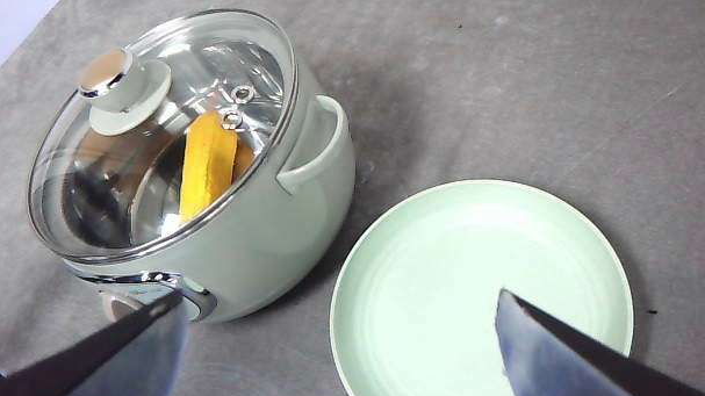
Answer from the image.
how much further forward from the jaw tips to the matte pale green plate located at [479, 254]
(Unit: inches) 9.3 in from the fingertips.
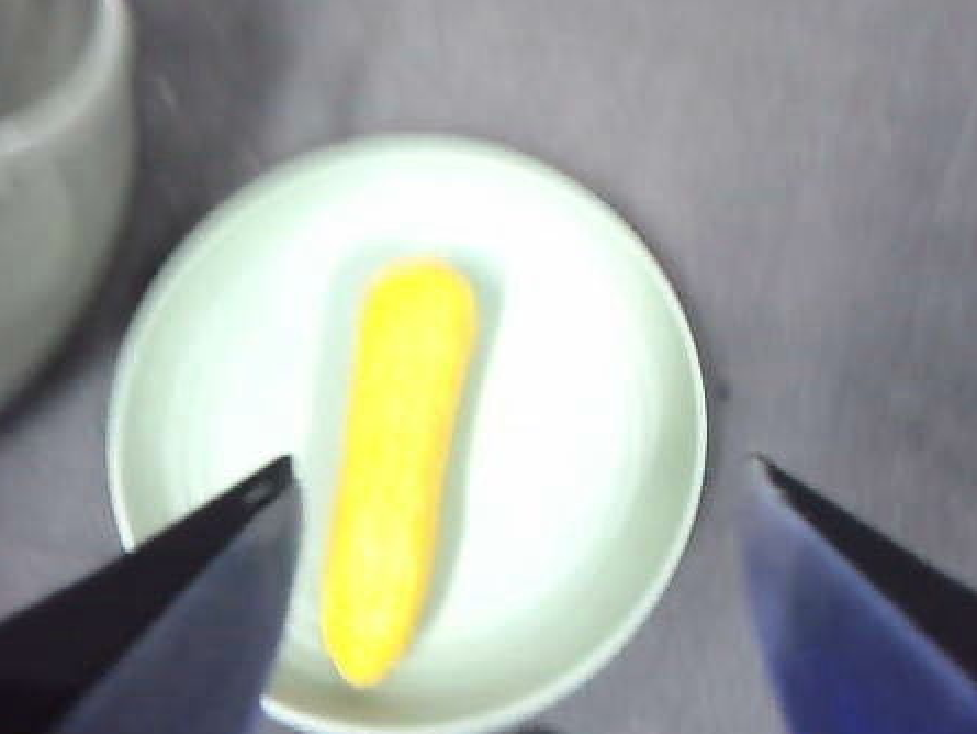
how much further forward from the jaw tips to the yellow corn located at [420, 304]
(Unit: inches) 7.6 in from the fingertips.
